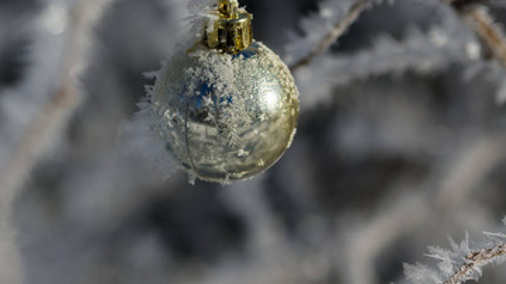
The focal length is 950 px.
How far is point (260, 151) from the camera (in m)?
0.214
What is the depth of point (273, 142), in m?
0.216
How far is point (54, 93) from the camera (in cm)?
26.4
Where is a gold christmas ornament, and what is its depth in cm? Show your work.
Pixel: (226, 103)
Edges: (222, 180), (231, 13)
Apparent size = sqrt((231 - 222)**2 + (180 - 13)**2) = 167 px
Real size ~ 3.7 cm
Distance from the camera = focal length * real size / apparent size = 950 * 3.7 / 167 = 21.0 cm
